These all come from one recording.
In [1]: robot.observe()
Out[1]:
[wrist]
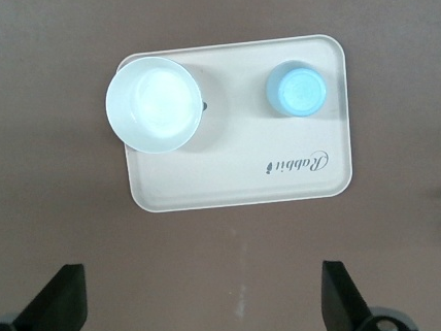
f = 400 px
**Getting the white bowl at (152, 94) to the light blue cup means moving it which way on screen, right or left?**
right

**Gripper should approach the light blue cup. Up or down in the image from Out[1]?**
up

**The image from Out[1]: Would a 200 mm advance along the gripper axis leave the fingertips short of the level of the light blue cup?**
yep

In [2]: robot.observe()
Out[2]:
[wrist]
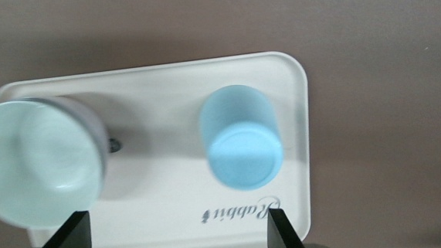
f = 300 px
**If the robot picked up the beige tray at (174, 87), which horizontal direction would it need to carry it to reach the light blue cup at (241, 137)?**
right

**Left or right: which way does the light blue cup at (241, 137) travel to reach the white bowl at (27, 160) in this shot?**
left

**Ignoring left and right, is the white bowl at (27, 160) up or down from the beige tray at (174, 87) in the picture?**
down

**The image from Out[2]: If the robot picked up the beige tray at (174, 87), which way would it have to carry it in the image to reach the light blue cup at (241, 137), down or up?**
down

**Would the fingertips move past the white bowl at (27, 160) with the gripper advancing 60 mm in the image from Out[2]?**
nope

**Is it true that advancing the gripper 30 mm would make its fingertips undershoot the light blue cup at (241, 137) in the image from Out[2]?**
yep

